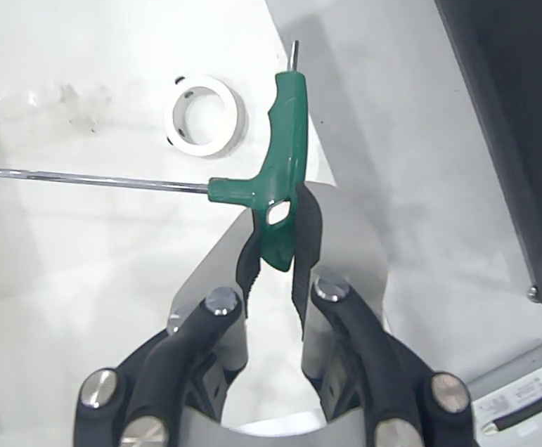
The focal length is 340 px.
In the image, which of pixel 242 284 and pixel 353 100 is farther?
pixel 353 100

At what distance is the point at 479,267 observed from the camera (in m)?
0.71

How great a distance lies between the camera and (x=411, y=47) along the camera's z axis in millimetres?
702

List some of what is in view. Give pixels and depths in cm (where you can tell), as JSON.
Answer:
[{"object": "white ring", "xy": [202, 116]}, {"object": "T-handle hex key", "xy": [283, 157], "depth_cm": 12.4}]

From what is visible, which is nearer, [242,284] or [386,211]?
[242,284]

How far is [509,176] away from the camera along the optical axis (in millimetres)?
644

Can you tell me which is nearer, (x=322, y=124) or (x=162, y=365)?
(x=162, y=365)

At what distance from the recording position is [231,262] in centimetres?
10.1

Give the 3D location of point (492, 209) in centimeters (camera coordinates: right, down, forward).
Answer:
(47.8, -3.1, 69.6)

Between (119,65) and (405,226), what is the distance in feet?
2.17

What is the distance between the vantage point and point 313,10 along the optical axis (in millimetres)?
742

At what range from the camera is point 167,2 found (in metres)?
0.22

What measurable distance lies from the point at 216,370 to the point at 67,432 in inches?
11.78

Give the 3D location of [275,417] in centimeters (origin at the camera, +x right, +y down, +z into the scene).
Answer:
(0.2, 13.9, 24.2)

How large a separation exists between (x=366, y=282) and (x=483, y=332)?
804mm

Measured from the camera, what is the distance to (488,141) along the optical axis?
667 mm

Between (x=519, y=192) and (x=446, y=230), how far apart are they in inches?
6.35

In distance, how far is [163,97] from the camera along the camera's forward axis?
0.744ft
